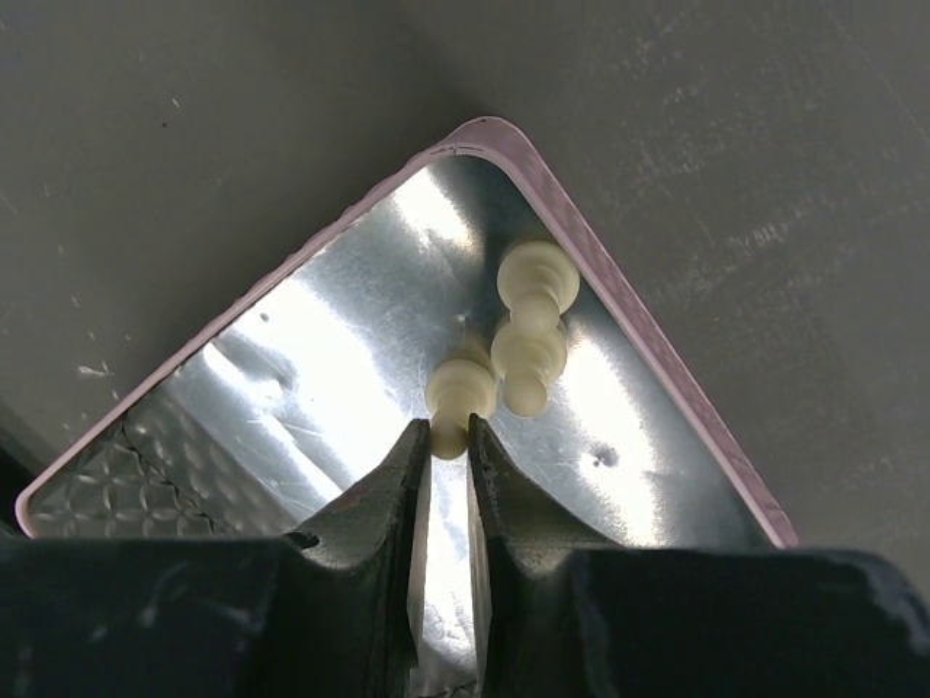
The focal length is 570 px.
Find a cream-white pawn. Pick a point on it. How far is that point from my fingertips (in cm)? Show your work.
Where the fingertips would meet: at (450, 431), depth ≈ 14.9 cm
Cream-white pawn: at (538, 277), depth ≈ 14.1 cm
Forward = object depth - fingertip depth = 14.1 - 14.9 = -0.8 cm
Right of the fingertips ≈ 2.2 cm
Down from the fingertips ≈ -3.9 cm
Total distance = √(forward² + right² + down²) = √((-0.8)² + 2.2² + (-3.9)²) = 4.5 cm
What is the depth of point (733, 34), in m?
0.130
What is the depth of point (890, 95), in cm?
13.2
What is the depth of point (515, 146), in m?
0.139
